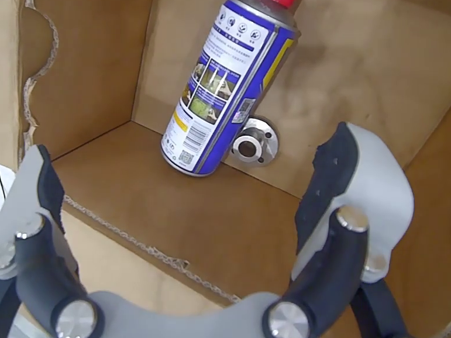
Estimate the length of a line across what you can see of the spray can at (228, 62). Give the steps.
Actual span ≈ 6.2 cm
Edges: (203, 47), (268, 86)
Span in pixels = sqrt((268 - 203)^2 + (86 - 47)^2) = 76 px
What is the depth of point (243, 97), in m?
0.23
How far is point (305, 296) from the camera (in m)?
0.06
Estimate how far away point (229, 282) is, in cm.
20.0
